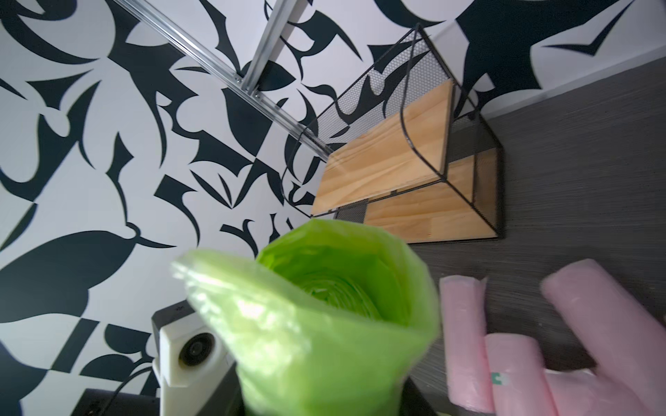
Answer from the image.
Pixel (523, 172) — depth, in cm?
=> 35.4 cm.
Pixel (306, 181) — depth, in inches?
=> 30.7 in.
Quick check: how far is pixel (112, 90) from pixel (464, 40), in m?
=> 0.734 m.
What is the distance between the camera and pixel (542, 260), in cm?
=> 29.1 cm.
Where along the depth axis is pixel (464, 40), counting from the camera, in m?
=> 0.384 m.
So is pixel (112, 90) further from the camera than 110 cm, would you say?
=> Nope.
